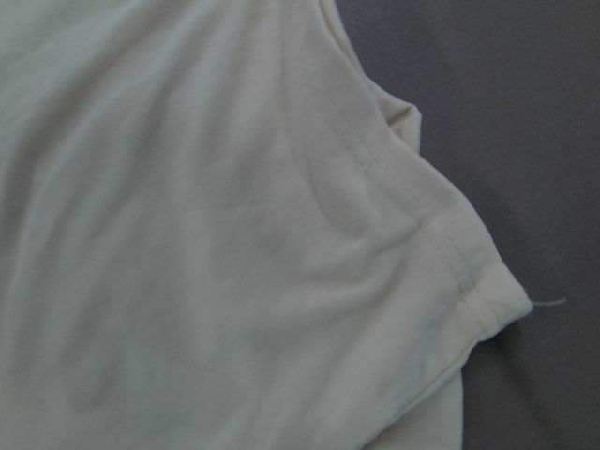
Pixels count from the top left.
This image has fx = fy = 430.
How far from the camera would you say point (307, 165) is?
16.8 centimeters.

How far from the camera would you say point (275, 209) is?
16.6 centimeters.

How far from the camera would you say point (324, 239) is?
16.5 centimeters.

How far from the camera would you say point (507, 393) is?
16.3 centimeters.

How far from the camera would you say point (442, 193) is?
15.6 centimeters.

